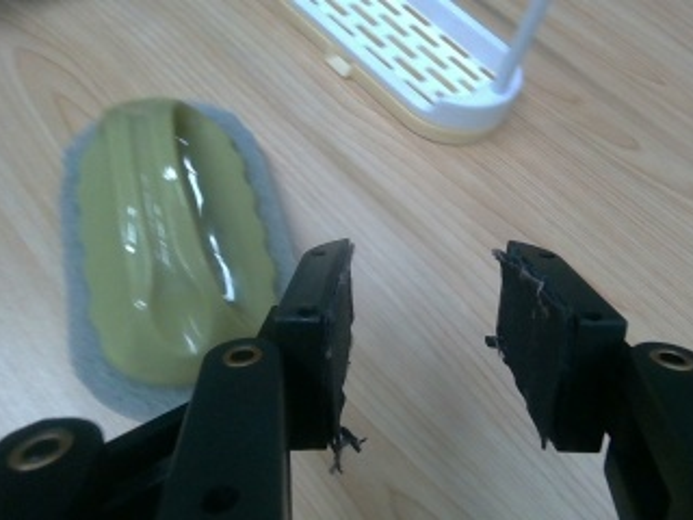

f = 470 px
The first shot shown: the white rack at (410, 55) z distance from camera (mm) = 250
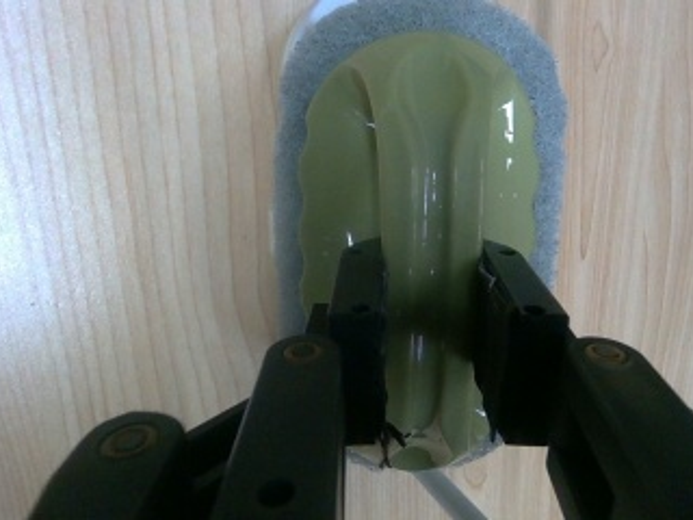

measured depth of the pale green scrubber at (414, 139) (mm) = 91
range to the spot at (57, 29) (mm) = 139
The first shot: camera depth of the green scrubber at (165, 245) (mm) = 157
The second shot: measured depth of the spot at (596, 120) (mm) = 218
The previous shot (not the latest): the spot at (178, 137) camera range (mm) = 177
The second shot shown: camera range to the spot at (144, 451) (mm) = 57
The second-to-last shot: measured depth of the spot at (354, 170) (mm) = 229
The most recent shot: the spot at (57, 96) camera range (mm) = 142
